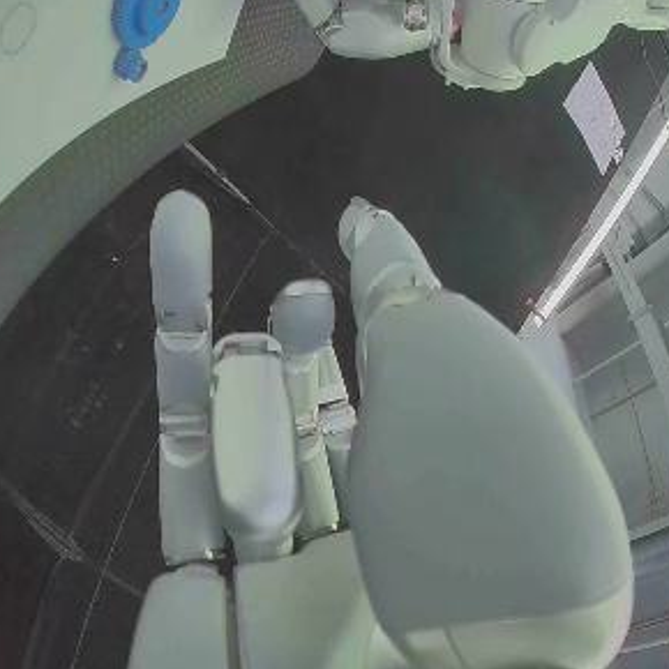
How far is the surface at [453, 111] away from the surface at [589, 367]? Answer in a sentence.
The 3D distance between the surface at [453, 111] and the surface at [589, 367] comes to 251.5 centimeters.
How far is the surface at [301, 252] from where the picture was taken? Answer in a sentence.
Relative to the camera, the surface at [301, 252] sits at a depth of 102.1 centimeters.
The surface at [453, 111] — depth? Answer in a sentence.
The distance from the camera to the surface at [453, 111] is 84.9 centimeters.
Quick one: depth of the surface at [637, 545]? Answer in a sentence.
The z-distance from the camera to the surface at [637, 545] is 98.8 centimeters.
Determine the distance from the surface at [612, 58] to the surface at [529, 243]. Answer in a sentence.
Taking depth into account, the surface at [612, 58] and the surface at [529, 243] are 74.5 centimeters apart.
